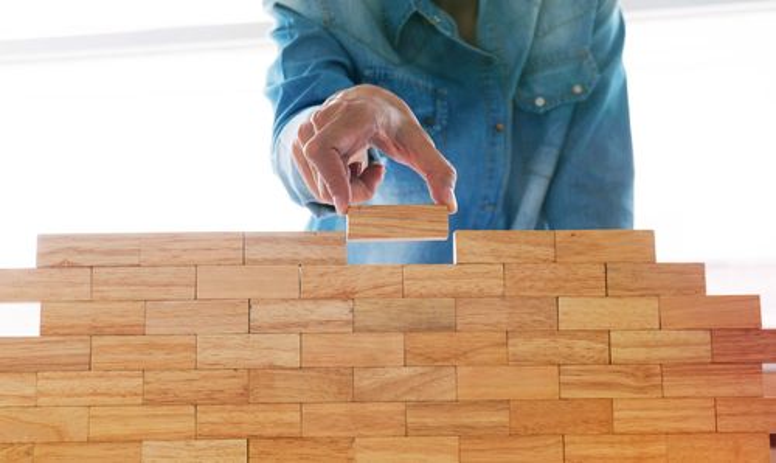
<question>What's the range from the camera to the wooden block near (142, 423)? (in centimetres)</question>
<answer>97.2 cm.</answer>
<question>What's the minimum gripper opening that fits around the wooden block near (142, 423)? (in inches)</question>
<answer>Looks like 0.9 in.</answer>
